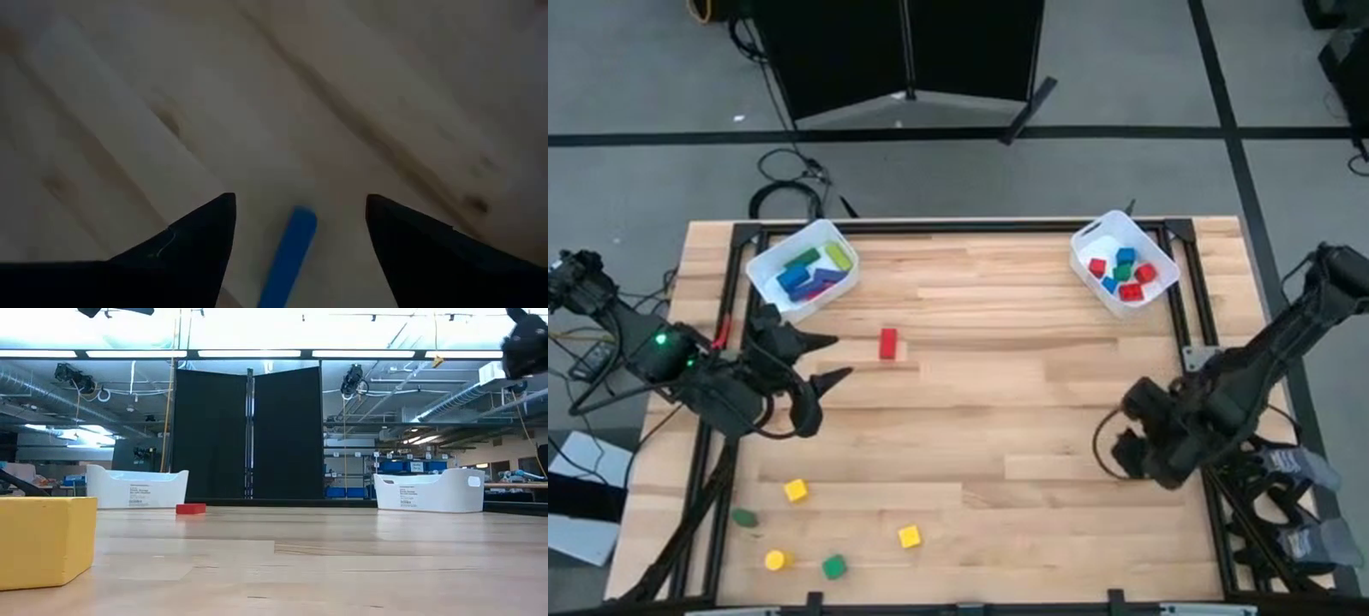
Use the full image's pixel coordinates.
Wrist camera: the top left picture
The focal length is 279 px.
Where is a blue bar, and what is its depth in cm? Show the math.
Position in the image: (289, 255)
Endpoints: (275, 255), (301, 265)
Size in pixels = sqrt((301 - 275)**2 + (265 - 255)**2) = 28 px
Physical size ~ 1.8 cm
Depth = focal length * physical size / size in pixels = 279 * 1.8 / 28 = 17.9 cm
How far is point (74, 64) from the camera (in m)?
0.203
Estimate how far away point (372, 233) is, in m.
0.100
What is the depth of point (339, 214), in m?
0.178
